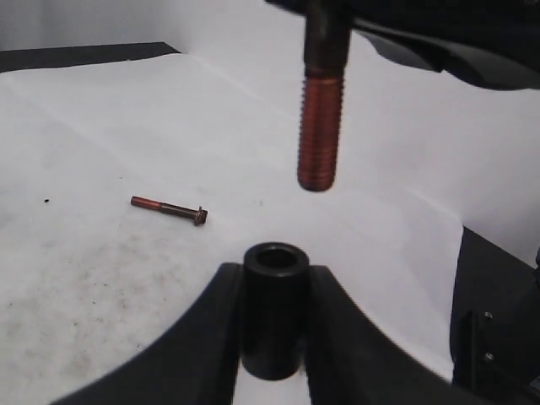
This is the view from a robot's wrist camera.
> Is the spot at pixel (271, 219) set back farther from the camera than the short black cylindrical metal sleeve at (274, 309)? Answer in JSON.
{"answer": true}
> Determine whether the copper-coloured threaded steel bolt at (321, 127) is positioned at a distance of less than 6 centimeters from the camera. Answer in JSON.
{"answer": false}
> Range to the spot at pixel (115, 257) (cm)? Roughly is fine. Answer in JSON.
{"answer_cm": 35}
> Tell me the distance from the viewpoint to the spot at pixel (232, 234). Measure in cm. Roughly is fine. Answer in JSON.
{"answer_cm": 43}
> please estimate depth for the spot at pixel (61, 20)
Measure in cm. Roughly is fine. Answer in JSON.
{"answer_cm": 90}
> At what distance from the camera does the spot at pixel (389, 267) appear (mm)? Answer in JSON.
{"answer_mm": 491}
